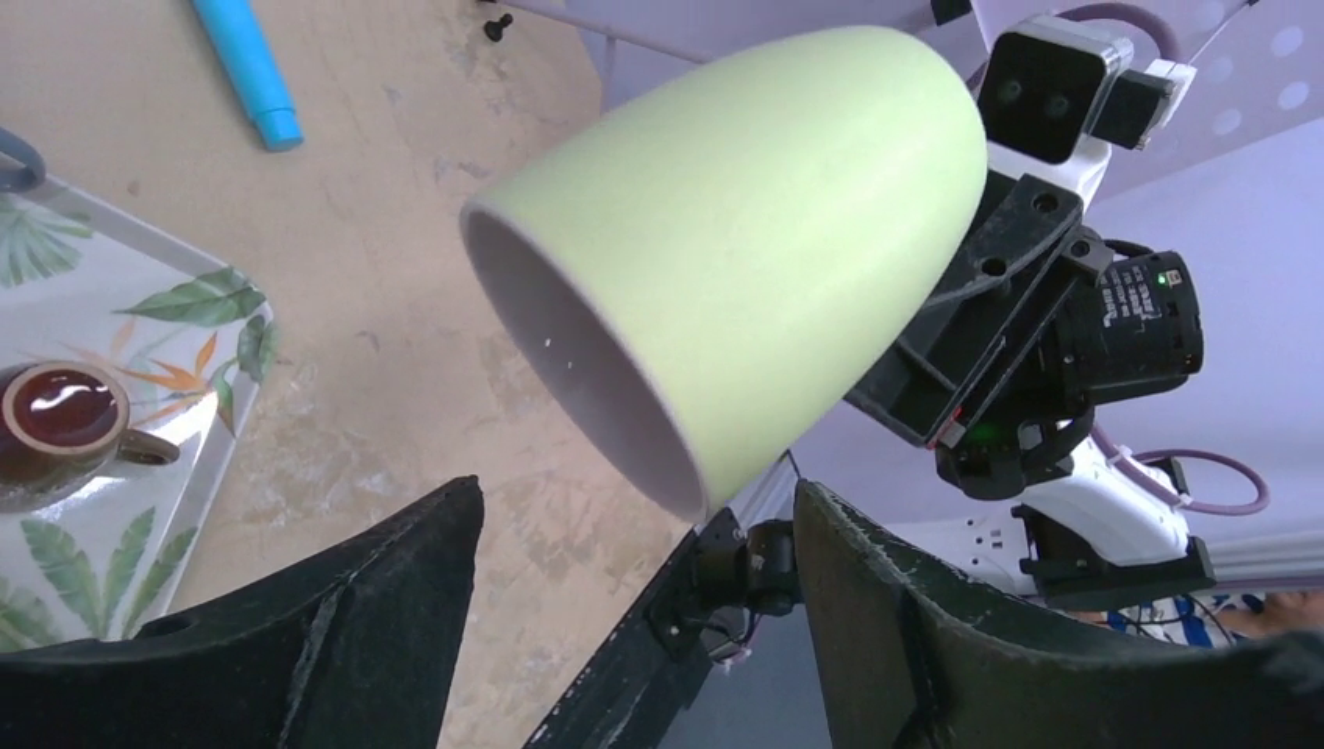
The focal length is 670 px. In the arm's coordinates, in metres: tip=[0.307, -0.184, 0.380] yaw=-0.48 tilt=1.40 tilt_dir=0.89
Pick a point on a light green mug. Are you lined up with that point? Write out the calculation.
Light green mug: pixel (709, 253)
Going straight down, the gripper lands at: (636, 490)
Error right in the picture ~ -0.028 m, ignoring height (the point only appears right of the landing spot because of the viewpoint)
Error up in the picture ~ 0.028 m
Picture right, in the arm's axes = (cos(yaw), sin(yaw)) = (cos(-0.48), sin(-0.48)) = (0.887, -0.462)
Picture up, in the arm's axes = (-sin(yaw), cos(yaw)) = (0.462, 0.887)
Move = error right * picture right + error up * picture up = -0.028 * (0.887, -0.462) + 0.028 * (0.462, 0.887) = (-0.012, 0.038) m
Goal = tip + move = (0.307, -0.184) + (-0.012, 0.038) = (0.295, -0.146) m
Length of the move = sqrt((-0.012)**2 + 0.038**2) = 0.040 m
Lined up (within 0.02 m)? 0.040 >= 0.02, so no
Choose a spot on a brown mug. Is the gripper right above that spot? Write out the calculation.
Brown mug: pixel (66, 433)
Going straight down, the gripper lands at: (636, 490)
Error right in the picture ~ -0.066 m
Error up in the picture ~ 0.062 m
Picture right, in the arm's axes = (cos(yaw), sin(yaw)) = (cos(-0.48), sin(-0.48)) = (0.887, -0.462)
Picture up, in the arm's axes = (-sin(yaw), cos(yaw)) = (0.462, 0.887)
Move = error right * picture right + error up * picture up = -0.066 * (0.887, -0.462) + 0.062 * (0.462, 0.887) = (-0.030, 0.085) m
Goal = tip + move = (0.307, -0.184) + (-0.030, 0.085) = (0.277, -0.099) m
Length of the move = sqrt((-0.030)**2 + 0.085**2) = 0.090 m
Lined up (within 0.02 m)? 0.090 >= 0.02, so no
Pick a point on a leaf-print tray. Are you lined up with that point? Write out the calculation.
Leaf-print tray: pixel (125, 303)
Going straight down, the gripper lands at: (636, 490)
Error right in the picture ~ -0.056 m
Error up in the picture ~ 0.168 m
Picture right, in the arm's axes = (cos(yaw), sin(yaw)) = (cos(-0.48), sin(-0.48)) = (0.887, -0.462)
Picture up, in the arm's axes = (-sin(yaw), cos(yaw)) = (0.462, 0.887)
Move = error right * picture right + error up * picture up = -0.056 * (0.887, -0.462) + 0.168 * (0.462, 0.887) = (0.028, 0.175) m
Goal = tip + move = (0.307, -0.184) + (0.028, 0.175) = (0.335, -0.009) m
Length of the move = sqrt(0.028**2 + 0.175**2) = 0.177 m
Lined up (within 0.02 m)? 0.177 >= 0.02, so no
